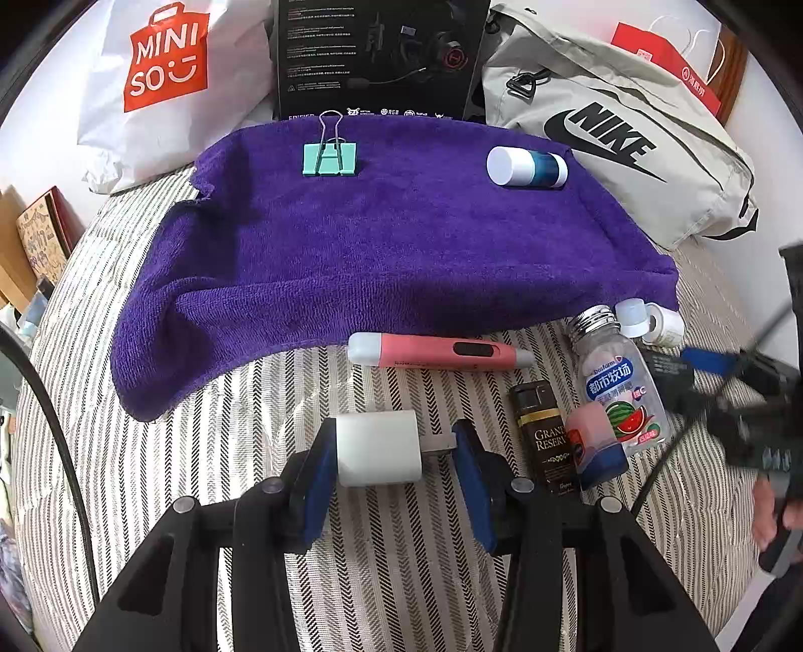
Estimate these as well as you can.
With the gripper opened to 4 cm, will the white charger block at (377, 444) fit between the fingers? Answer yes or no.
Yes
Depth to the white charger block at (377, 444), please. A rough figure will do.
10 cm
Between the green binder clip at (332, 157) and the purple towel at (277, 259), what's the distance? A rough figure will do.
11 cm
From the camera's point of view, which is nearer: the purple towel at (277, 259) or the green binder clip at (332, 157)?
The purple towel
